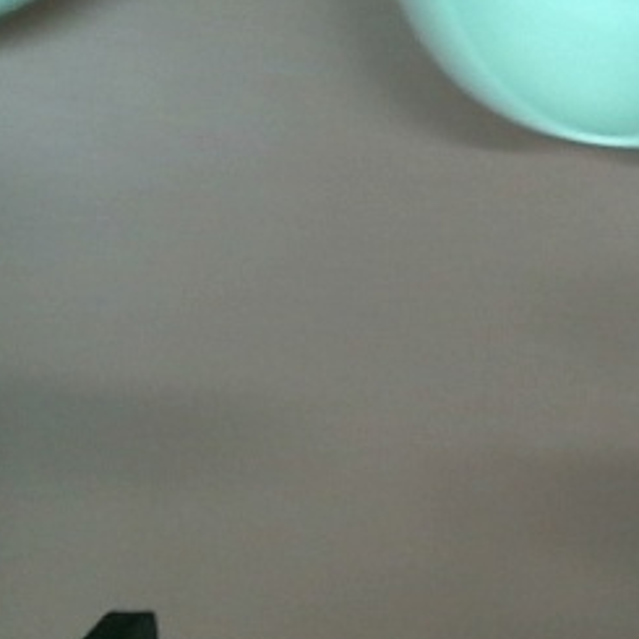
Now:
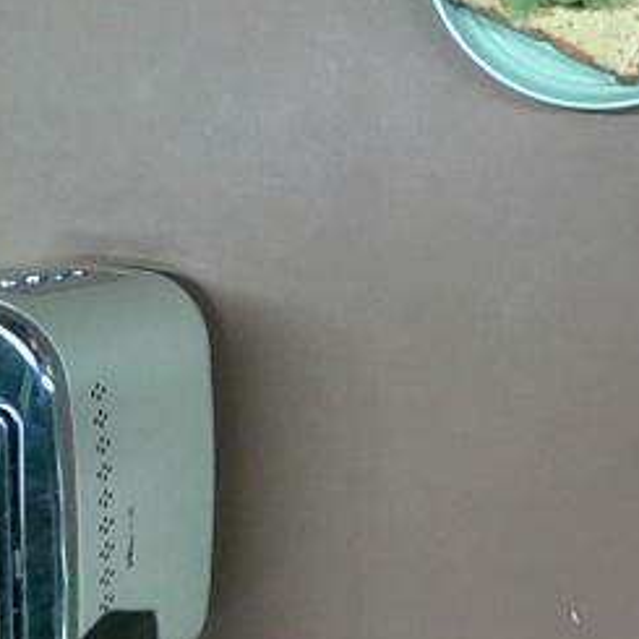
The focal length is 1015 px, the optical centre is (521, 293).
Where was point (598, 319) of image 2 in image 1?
out of view
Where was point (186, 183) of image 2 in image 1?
out of view
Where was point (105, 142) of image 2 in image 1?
out of view
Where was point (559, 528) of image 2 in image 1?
out of view
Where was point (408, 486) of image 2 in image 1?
out of view
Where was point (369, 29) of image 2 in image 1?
out of view
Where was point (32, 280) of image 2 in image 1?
out of view
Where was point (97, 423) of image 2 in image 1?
out of view
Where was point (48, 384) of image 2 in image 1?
out of view
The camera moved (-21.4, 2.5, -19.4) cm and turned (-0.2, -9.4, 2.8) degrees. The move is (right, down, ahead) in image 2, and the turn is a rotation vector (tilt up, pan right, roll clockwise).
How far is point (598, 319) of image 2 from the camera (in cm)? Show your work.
Same point in image 1: out of view, so can't triangulate
Depth: about 59.5 cm
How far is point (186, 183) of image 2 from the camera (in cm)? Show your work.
Same point in image 1: out of view, so can't triangulate
Depth: about 61.7 cm
